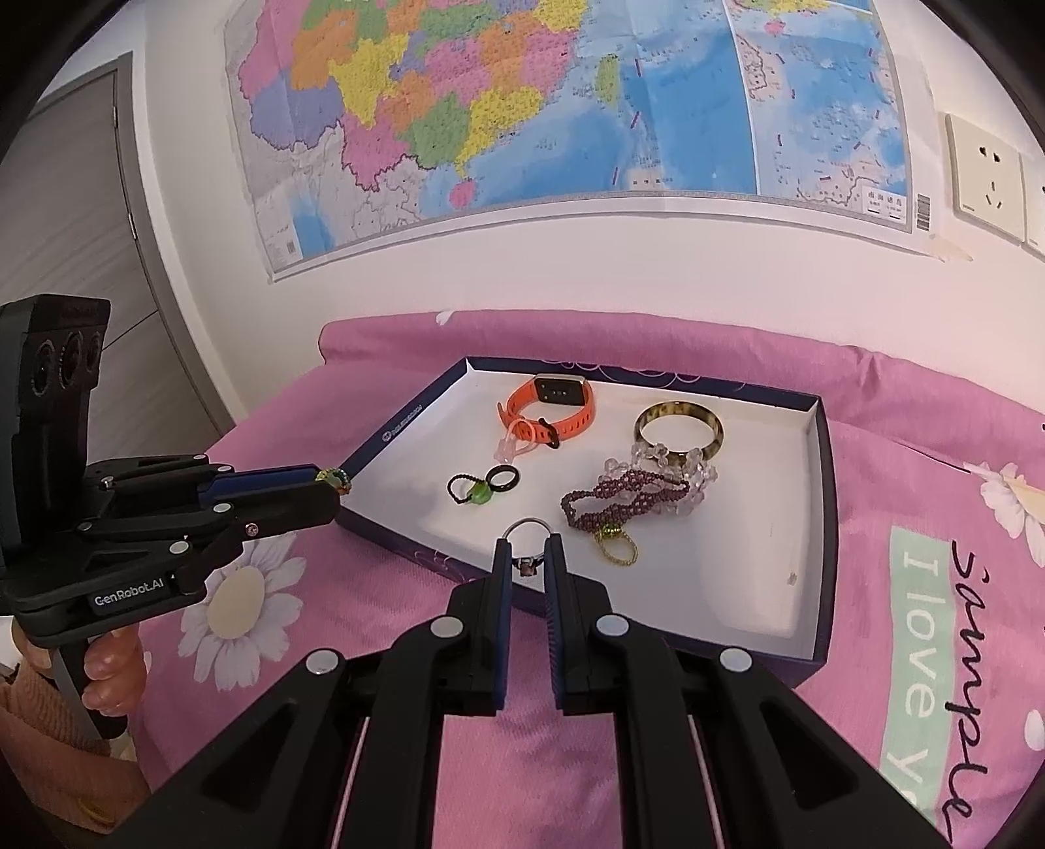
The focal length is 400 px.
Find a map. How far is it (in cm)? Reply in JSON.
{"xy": [495, 122], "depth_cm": 27.6}
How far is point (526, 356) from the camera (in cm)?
40.1
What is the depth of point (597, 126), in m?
0.24
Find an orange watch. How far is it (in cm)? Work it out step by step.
Pixel: (567, 390)
Endpoints: (513, 431), (590, 385)
Span in the image = sqrt((590 - 513)**2 + (431 - 385)**2) = 90 px
Physical span ~ 6.8 cm
Depth = focal length * physical span / span in the image = 400 * 6.8 / 90 = 30.2 cm
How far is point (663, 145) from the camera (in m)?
0.23
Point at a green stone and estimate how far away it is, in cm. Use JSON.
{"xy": [481, 494], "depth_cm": 24.7}
